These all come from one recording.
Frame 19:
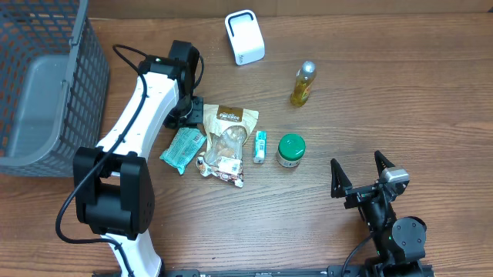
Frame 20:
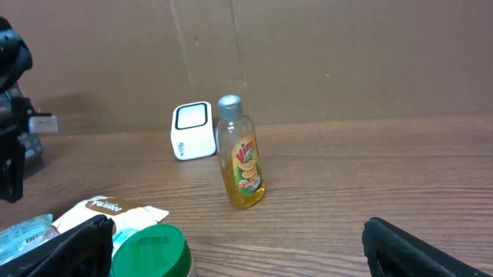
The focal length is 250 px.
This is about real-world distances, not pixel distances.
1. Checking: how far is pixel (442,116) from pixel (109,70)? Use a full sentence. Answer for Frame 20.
Measured point to point, pixel (442,116) and pixel (109,70) are 82.0 cm apart.
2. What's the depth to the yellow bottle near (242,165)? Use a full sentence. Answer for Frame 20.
The camera is separated from the yellow bottle near (242,165) by 34.4 cm.
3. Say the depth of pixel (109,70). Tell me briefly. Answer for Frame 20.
Judging by eye, pixel (109,70) is 68.4 cm from the camera.
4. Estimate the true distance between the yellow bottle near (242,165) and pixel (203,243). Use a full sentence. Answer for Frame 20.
Pixel (203,243) lies at a distance from the yellow bottle near (242,165) of about 11.3 cm.
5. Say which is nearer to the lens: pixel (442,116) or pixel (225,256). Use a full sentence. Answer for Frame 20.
Between pixel (225,256) and pixel (442,116), the nearer to the camera turns out to be pixel (225,256).
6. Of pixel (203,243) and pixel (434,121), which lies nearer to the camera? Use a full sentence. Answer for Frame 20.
Of pixel (203,243) and pixel (434,121), the camera is closer to pixel (203,243).
